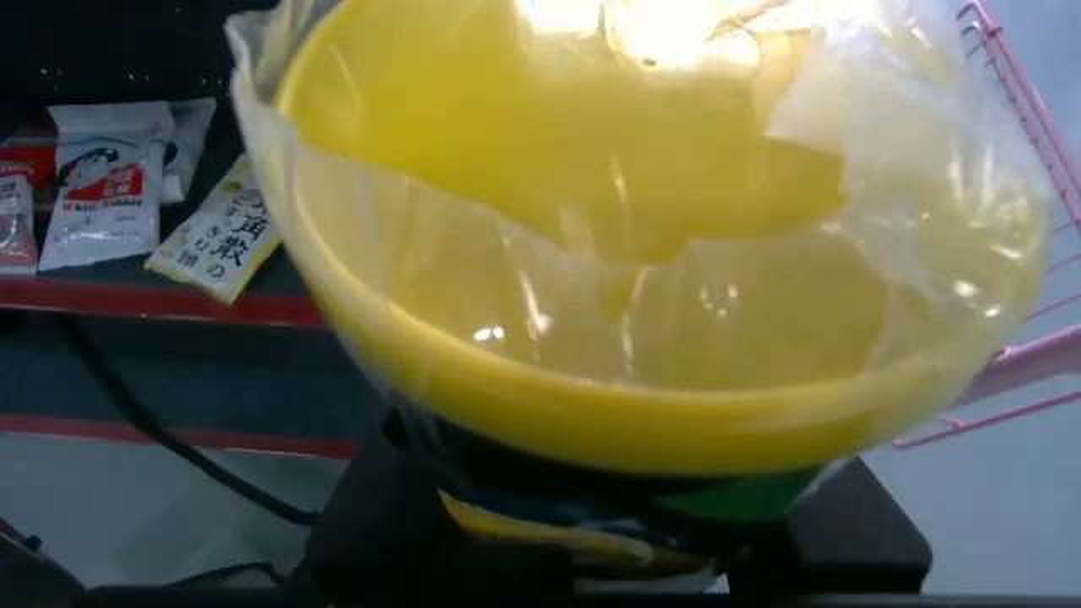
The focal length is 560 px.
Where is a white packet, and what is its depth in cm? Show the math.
Location: (114, 135)
Edge pixels: (58, 183), (159, 190)
Size in pixels = sqrt((159 - 58)^2 + (190 - 183)^2) = 101 px
Real size ≈ 12.0 cm
Distance from the camera = focal length * real size / size in pixels = 560 * 12.0 / 101 = 66.5 cm
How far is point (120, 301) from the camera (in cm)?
66.4
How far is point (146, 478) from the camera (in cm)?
100.3
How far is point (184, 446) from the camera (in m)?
1.001
